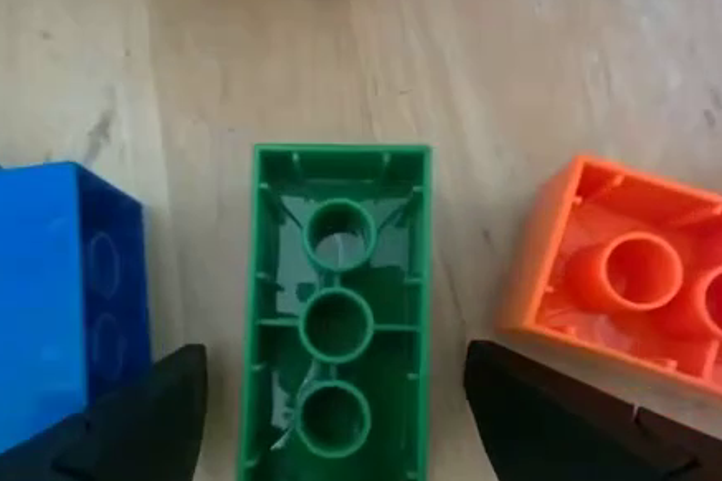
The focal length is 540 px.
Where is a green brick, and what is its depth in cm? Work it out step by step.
Pixel: (334, 404)
Edge pixels: (246, 329), (429, 335)
Apparent size = √((429 - 246)² + (335 - 329)²) = 183 px
Actual size ≈ 3.1 cm
Distance from the camera = focal length × actual size / apparent size = 540 × 3.1 / 183 = 9.1 cm
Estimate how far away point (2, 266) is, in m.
0.090
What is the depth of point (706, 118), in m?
0.110
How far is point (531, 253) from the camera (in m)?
0.099
